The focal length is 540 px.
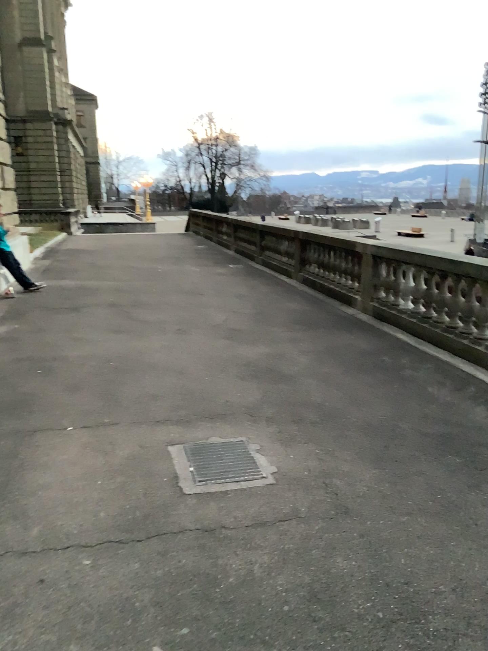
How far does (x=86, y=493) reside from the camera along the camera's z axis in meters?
3.10

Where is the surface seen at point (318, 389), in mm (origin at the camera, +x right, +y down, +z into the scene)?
(666, 630, 4820)

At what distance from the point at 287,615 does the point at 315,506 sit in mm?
827

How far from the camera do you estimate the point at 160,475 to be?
3311 mm

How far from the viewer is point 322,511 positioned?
2986 mm

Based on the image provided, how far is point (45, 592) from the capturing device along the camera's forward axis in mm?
2334

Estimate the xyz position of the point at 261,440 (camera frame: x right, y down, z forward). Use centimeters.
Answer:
(13, 86, 384)

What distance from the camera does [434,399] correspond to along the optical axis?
4676 mm

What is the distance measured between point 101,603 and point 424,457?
2283 mm

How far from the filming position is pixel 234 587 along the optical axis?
94.2 inches

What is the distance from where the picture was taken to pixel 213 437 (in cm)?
385

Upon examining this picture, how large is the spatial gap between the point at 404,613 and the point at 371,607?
0.45 ft

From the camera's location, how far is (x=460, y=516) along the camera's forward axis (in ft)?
9.79

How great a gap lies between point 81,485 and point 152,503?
474 millimetres

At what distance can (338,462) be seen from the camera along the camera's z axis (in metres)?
3.54

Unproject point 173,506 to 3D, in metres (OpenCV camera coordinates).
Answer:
(-0.39, 1.04, 3.00)
